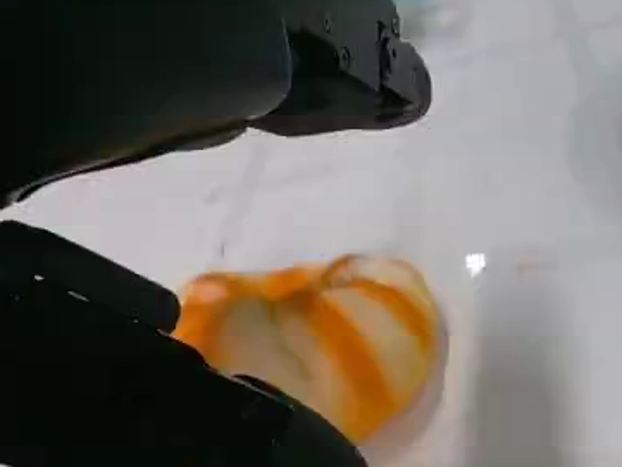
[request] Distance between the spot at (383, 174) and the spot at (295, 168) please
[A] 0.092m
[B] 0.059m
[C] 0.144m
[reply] B
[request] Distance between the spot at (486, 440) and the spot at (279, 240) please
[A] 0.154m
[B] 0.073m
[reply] A
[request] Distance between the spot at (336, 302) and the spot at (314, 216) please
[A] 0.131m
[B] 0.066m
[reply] A
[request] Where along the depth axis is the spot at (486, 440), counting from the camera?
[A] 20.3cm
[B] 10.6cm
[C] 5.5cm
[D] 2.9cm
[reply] A
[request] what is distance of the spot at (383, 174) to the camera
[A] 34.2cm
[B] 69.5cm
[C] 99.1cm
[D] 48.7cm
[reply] A
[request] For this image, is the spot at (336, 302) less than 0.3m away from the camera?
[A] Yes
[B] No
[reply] A
